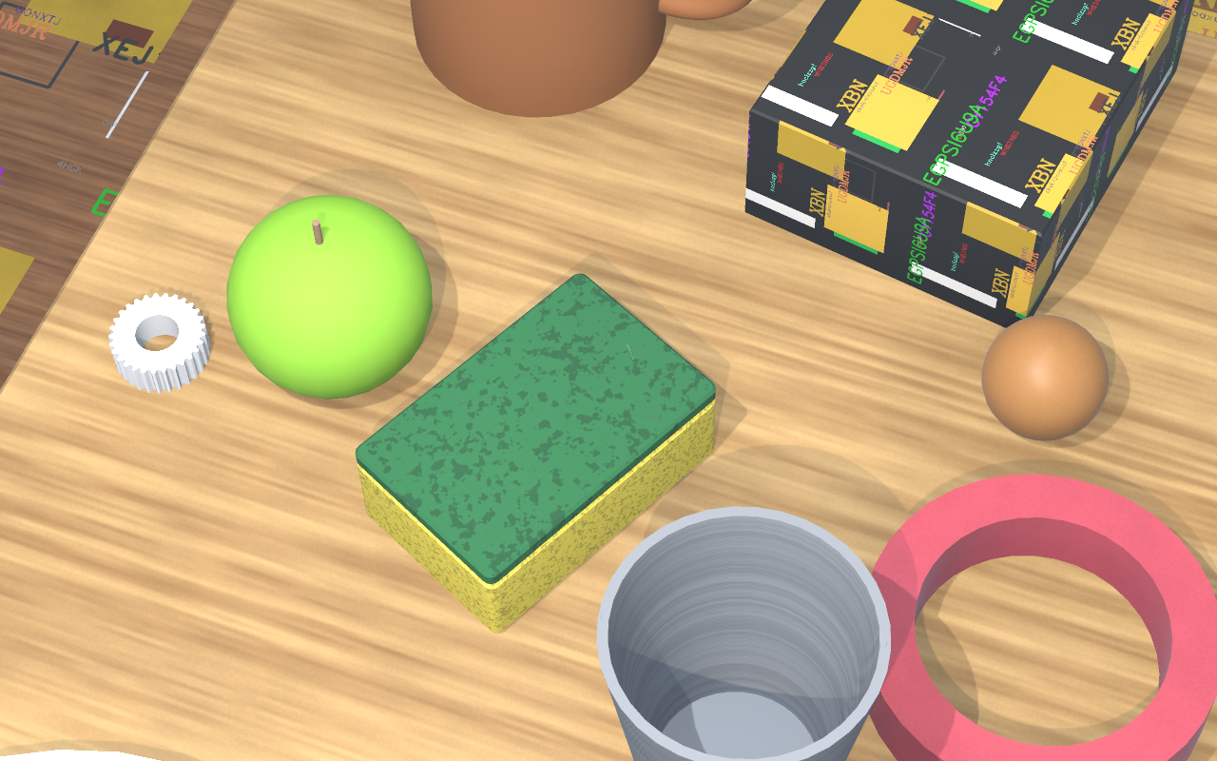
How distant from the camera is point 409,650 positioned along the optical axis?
2.614 ft

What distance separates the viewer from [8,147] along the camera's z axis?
5.850ft

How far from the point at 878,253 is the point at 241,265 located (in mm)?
210

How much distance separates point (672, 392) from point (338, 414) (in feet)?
0.380

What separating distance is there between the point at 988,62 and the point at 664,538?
22.5 cm

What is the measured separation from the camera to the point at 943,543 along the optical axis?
78.6 centimetres

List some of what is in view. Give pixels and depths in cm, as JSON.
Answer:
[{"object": "cup", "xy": [743, 640], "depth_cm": 76.2}]

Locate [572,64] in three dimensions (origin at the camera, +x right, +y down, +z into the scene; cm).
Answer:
(-1.2, -10.8, 88.7)

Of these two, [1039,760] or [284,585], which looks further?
[284,585]

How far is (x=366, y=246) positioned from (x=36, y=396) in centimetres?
12.8

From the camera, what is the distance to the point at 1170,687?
0.759 meters

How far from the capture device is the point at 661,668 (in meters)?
0.755

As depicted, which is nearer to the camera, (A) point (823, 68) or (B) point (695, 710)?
(B) point (695, 710)

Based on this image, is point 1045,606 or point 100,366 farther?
point 100,366

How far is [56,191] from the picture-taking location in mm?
1762

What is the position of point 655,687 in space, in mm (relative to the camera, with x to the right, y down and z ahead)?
(14, 89, 758)

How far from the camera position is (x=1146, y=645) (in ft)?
2.602

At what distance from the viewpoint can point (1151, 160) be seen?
893 millimetres
